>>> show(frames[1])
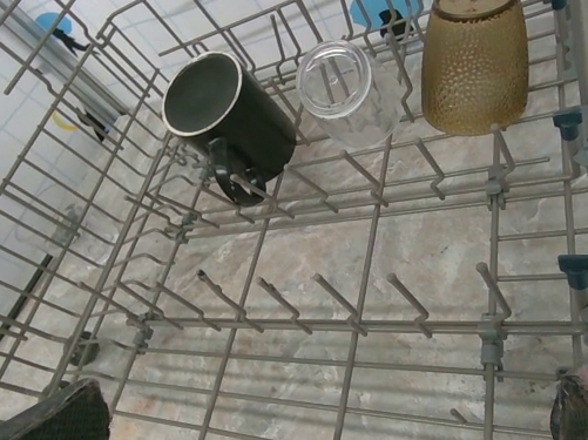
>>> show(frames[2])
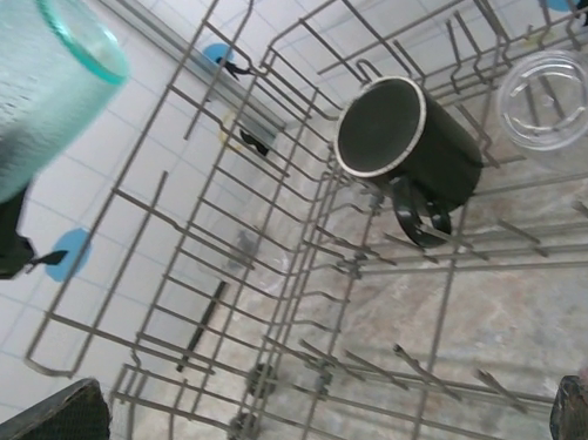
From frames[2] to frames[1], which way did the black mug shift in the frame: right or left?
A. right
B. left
B
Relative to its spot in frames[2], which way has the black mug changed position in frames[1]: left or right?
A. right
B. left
B
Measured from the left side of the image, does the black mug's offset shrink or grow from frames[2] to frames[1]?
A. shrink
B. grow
A
